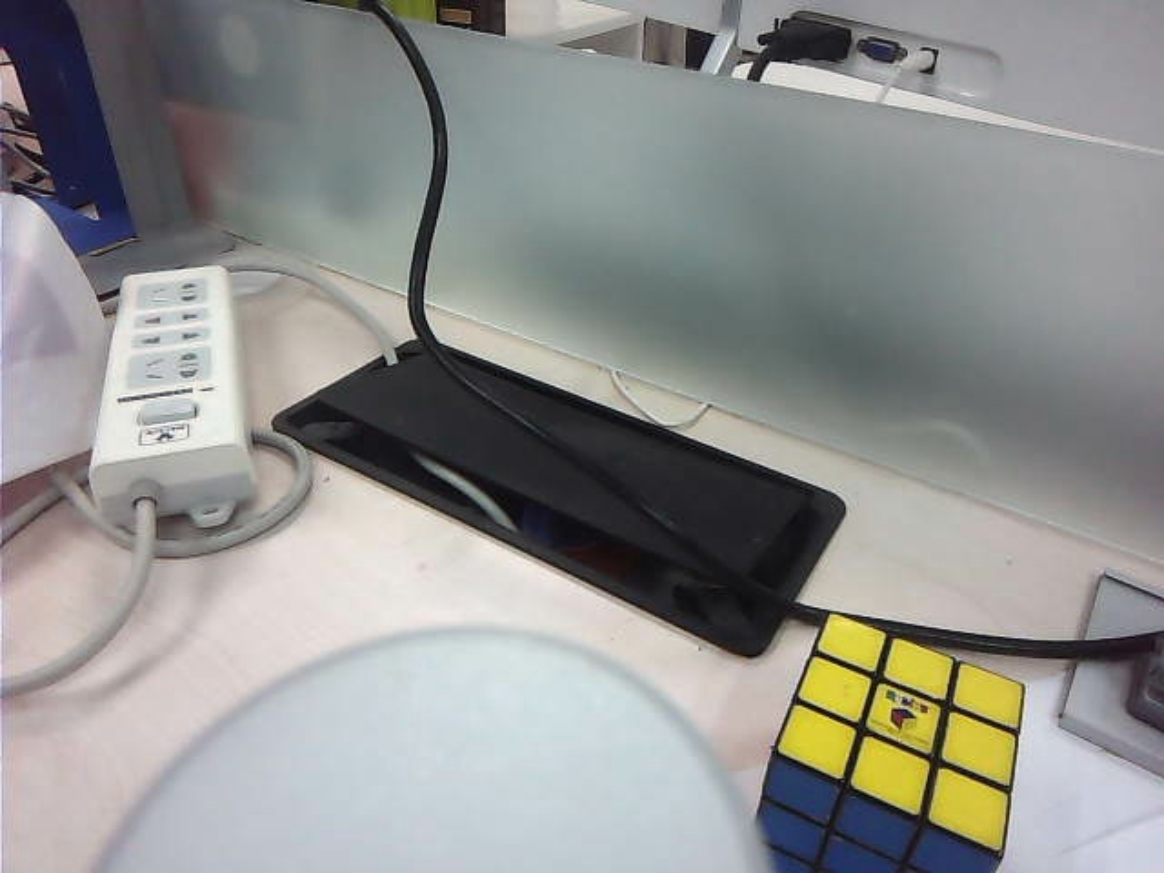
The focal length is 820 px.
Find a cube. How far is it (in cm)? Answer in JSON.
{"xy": [892, 766], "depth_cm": 21.1}
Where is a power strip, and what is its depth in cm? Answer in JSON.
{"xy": [173, 382], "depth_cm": 36.7}
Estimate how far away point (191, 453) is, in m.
0.325
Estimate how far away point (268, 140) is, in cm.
53.3
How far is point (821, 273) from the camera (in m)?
0.384
